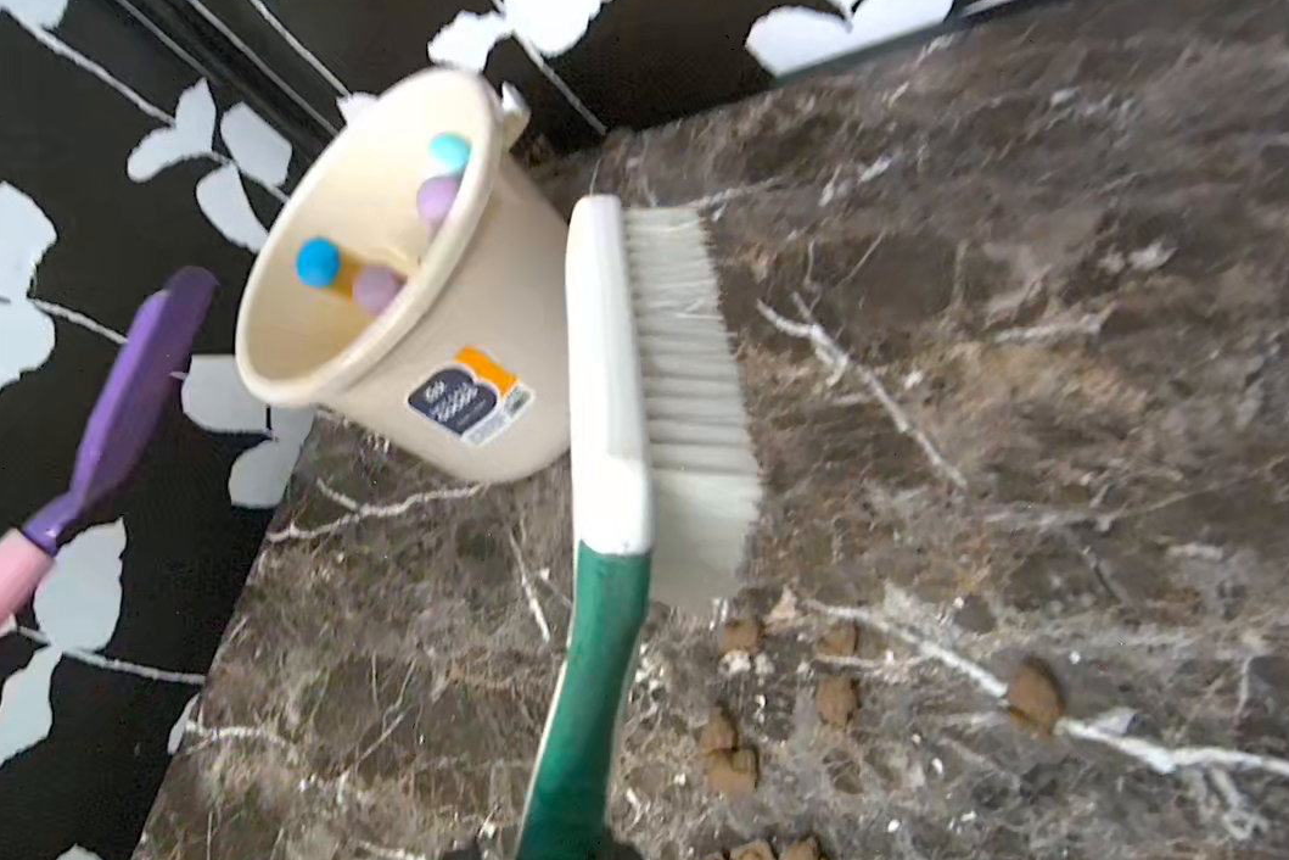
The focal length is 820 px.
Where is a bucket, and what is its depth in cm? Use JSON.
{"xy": [449, 374], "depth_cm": 45.3}
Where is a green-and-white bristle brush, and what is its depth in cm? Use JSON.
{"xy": [668, 480], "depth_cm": 11.7}
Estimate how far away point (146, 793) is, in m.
0.73
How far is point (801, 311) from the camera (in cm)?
47.8
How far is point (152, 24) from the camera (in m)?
0.75
